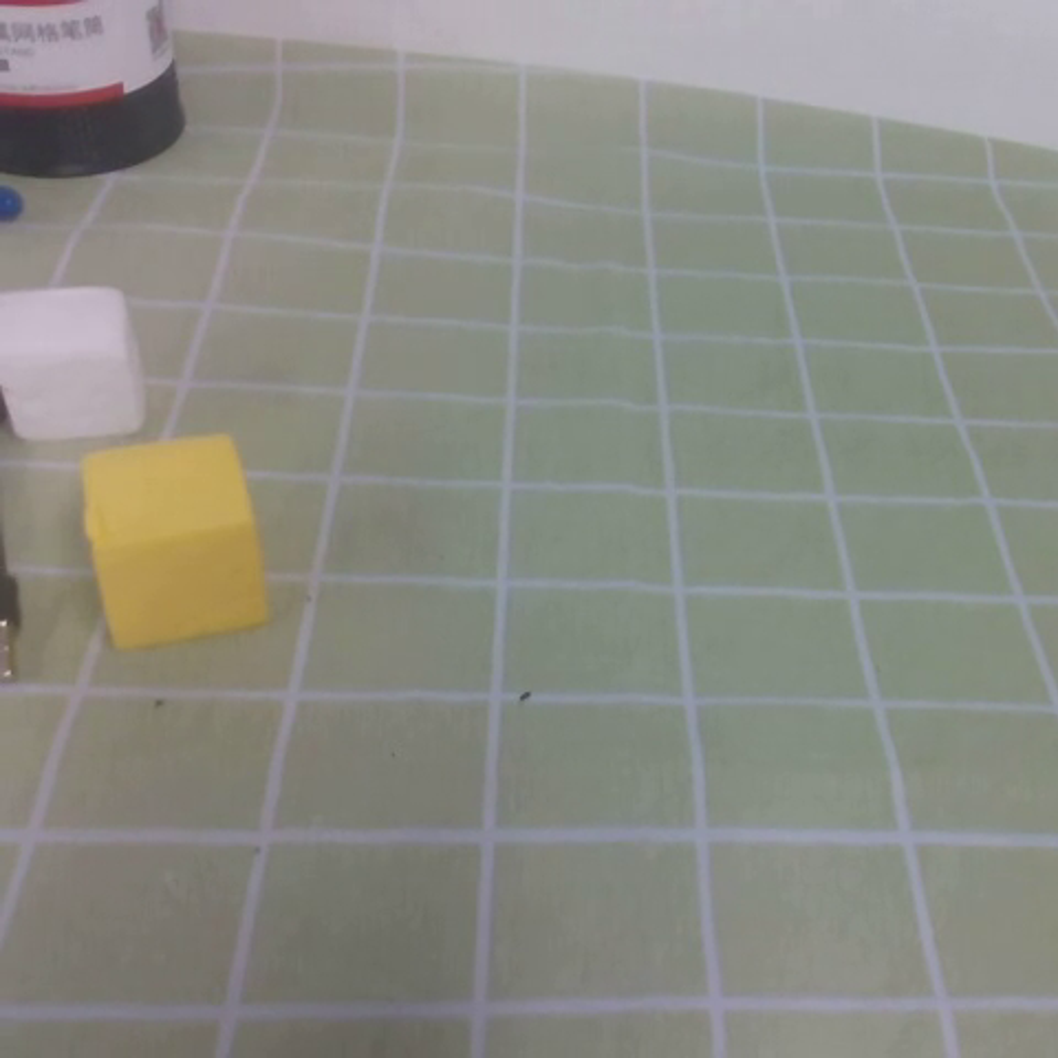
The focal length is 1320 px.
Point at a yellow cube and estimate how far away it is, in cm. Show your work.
Position in the image: (168, 516)
Edge pixels: (154, 443), (192, 635)
Span in pixels = √((192 - 154)² + (635 - 443)²) = 196 px
Actual span ≈ 4.8 cm
Depth = focal length × actual span / span in pixels = 1320 × 4.8 / 196 = 32.3 cm
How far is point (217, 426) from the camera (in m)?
0.392
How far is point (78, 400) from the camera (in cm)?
37.2
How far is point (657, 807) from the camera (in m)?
0.311
